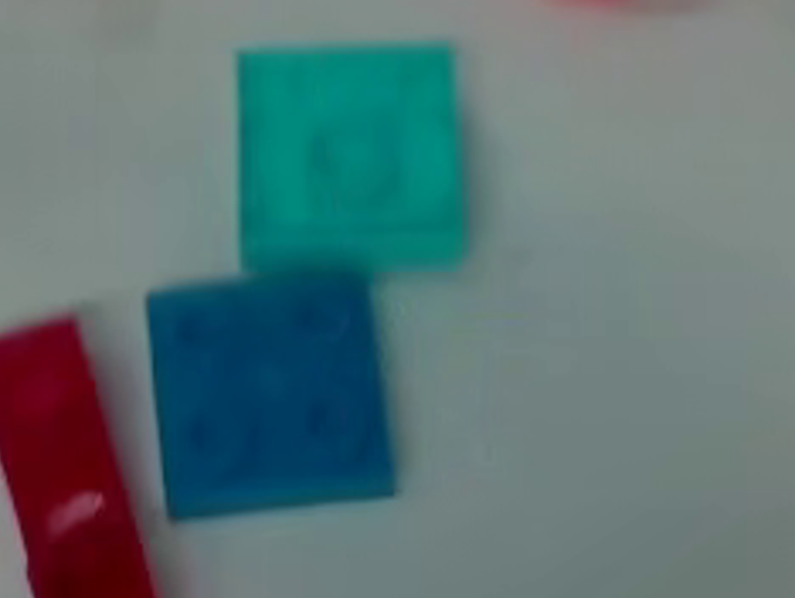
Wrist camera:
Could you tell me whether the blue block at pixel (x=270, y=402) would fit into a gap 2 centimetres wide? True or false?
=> false
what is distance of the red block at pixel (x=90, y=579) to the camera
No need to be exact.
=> 28 centimetres
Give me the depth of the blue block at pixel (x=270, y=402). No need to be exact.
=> 28 centimetres
